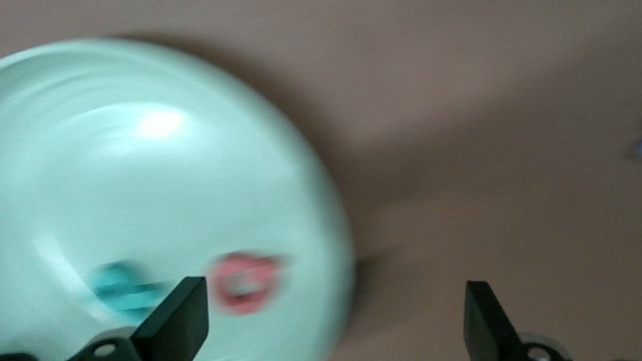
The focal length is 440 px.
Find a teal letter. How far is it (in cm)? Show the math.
Position in the image: (122, 288)
Endpoints: (113, 310), (139, 270)
Size in the image = sqrt((139 - 113)^2 + (310 - 270)^2) = 48 px
Physical size ≈ 2.6 cm
Distance from the camera = focal length * physical size / size in the image = 440 * 2.6 / 48 = 23.8 cm
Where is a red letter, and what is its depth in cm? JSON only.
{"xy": [246, 280], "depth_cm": 21.6}
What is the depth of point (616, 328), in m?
0.227
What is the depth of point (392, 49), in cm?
19.6
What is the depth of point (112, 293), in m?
0.224
